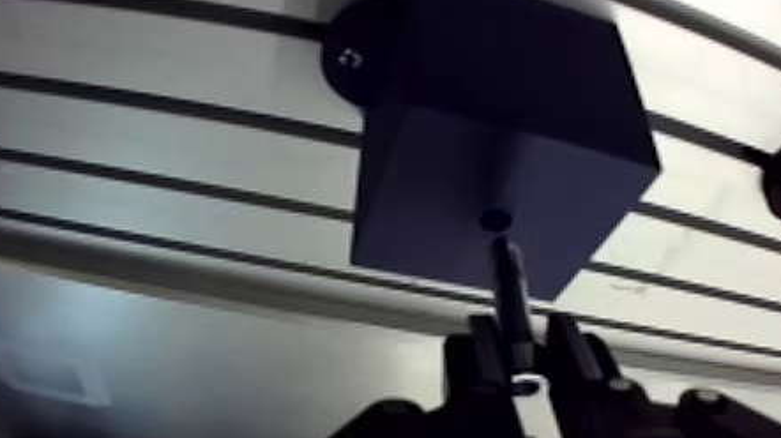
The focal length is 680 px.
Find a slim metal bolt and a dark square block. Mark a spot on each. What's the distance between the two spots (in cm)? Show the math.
Slim metal bolt: at (509, 279), depth ≈ 18.6 cm
Dark square block: at (504, 110), depth ≈ 17.5 cm
Gap in the image plane ≈ 4.5 cm
Depth gap = 18.6 - 17.5 = 1.1 cm
Total distance = √(gap in the image plane² + depth gap²) = √(4.5² + 1.1²) = 4.6 cm
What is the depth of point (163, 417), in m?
0.515
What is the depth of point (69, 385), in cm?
47.7
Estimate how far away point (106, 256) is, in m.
0.349
